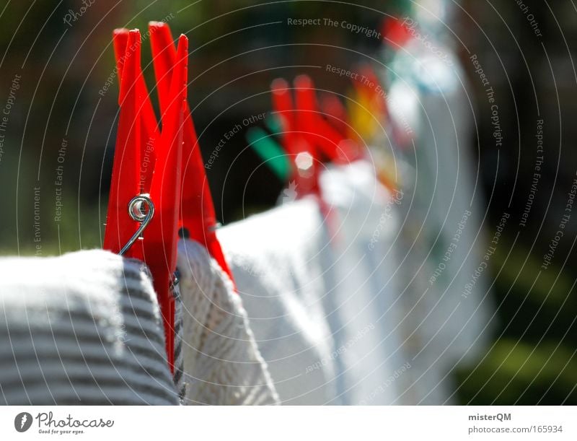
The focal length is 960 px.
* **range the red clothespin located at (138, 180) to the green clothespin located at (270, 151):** 16.5 cm
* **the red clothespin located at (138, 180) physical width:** 1.4 cm
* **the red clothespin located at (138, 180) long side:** 7.4 cm
